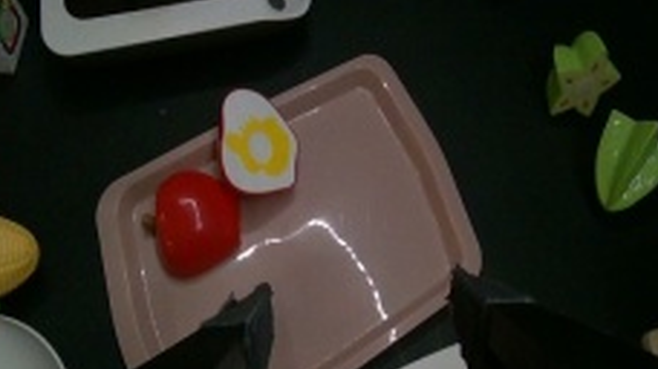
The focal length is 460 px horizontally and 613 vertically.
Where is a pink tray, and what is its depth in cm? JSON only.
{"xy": [359, 183], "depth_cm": 32.9}
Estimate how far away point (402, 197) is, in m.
0.329
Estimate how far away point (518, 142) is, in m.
0.355
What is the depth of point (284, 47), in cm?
36.0
